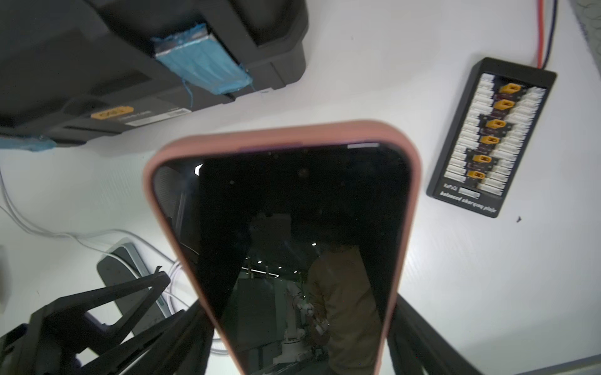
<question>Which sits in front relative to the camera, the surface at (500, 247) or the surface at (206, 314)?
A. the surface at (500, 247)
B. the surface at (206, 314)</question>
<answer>B.</answer>
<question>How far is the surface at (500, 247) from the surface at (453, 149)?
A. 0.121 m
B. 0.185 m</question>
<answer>A.</answer>
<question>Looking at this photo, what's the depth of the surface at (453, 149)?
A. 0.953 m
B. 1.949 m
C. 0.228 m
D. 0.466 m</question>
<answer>C.</answer>
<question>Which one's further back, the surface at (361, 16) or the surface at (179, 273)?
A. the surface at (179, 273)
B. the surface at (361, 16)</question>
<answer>A.</answer>
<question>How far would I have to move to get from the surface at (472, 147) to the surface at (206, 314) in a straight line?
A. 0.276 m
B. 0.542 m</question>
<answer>A.</answer>
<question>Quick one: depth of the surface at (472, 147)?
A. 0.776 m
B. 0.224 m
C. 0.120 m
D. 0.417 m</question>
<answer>B.</answer>
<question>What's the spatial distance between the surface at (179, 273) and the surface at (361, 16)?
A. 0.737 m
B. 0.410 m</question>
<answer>B.</answer>
